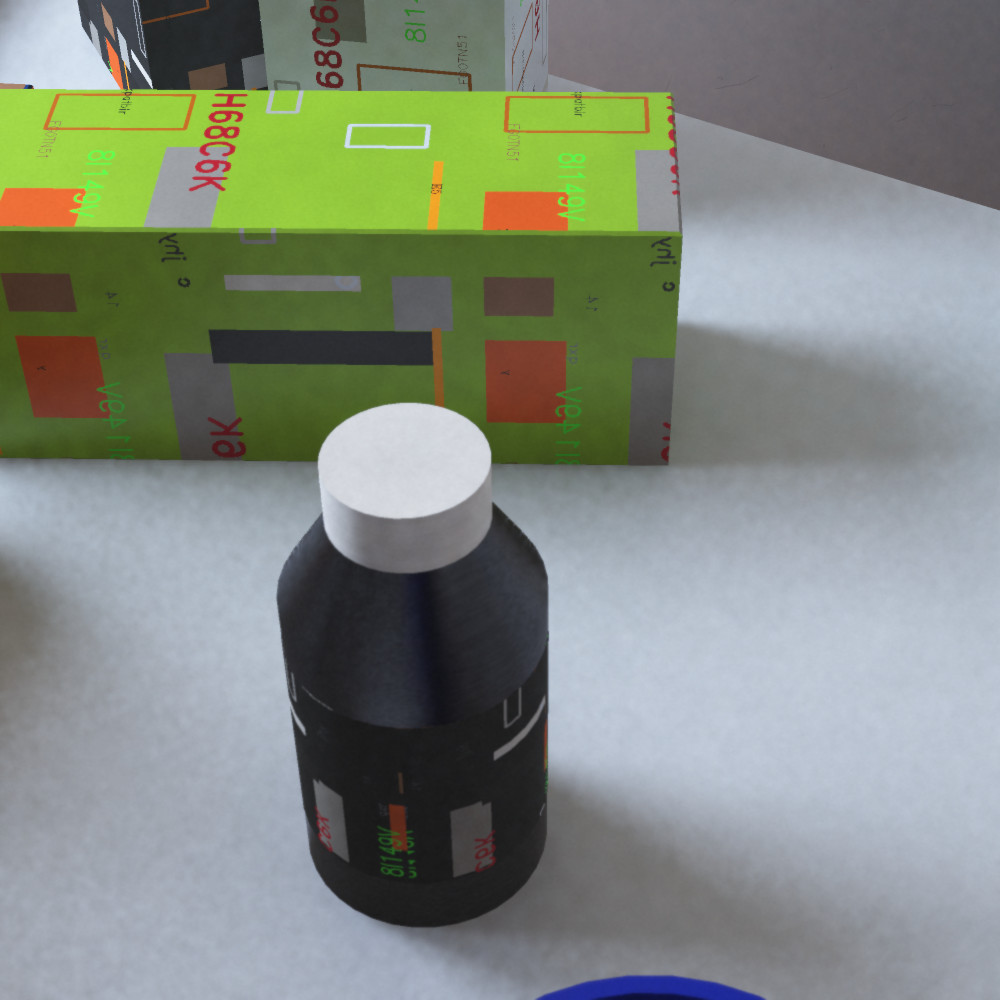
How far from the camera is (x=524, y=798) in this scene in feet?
1.22

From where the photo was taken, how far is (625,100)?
0.48 metres

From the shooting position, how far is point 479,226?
0.44m

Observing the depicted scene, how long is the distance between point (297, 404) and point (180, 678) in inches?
3.09

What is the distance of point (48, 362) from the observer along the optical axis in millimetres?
465

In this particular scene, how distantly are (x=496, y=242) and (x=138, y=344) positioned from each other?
0.302 feet

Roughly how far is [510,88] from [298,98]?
82 millimetres

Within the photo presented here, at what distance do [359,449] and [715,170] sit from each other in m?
0.28

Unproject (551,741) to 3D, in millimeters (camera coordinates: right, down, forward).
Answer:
(11, 53, 418)

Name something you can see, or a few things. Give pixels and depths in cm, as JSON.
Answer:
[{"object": "bottle", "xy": [417, 673], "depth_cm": 33.3}]

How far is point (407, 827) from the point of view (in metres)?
0.36

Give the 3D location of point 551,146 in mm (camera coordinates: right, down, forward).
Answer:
(12, -85, 461)

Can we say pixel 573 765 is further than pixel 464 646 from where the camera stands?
Yes

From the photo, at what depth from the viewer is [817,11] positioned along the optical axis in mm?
723

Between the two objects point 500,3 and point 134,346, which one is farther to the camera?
point 500,3

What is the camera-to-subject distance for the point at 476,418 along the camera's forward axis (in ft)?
1.55

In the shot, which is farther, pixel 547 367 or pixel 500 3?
pixel 500 3

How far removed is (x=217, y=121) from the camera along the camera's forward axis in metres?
0.47
